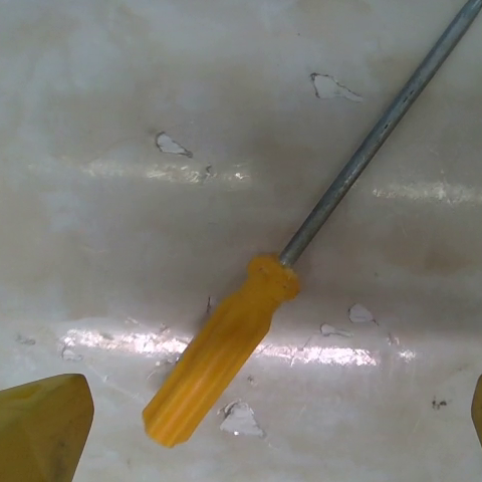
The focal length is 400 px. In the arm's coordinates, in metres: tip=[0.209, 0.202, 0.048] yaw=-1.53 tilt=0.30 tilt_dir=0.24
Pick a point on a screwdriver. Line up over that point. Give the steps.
Screwdriver: at (228, 341)
Spot straight below the gripper: (289, 330)
Gap right in the picture ~ -0.019 m
Gap up in the picture ~ 0.001 m
Picture right, in the arm's axes = (cos(yaw), sin(yaw)) = (cos(-1.53), sin(-1.53)) = (0.041, -0.999)
Picture up, in the arm's axes = (-sin(yaw), cos(yaw)) = (0.999, 0.041)
Move = gap right * picture right + gap up * picture up = -0.019 * (0.041, -0.999) + 0.001 * (0.999, 0.041) = (0.000, 0.019) m
New position = tip + move = (0.209, 0.202) + (0.000, 0.019) = (0.209, 0.221) m
Distance to move = sqrt(0.000**2 + 0.019**2) = 0.019 m
Lined up before the move (within 0.02 m)? 0.019 < 0.02, so yes
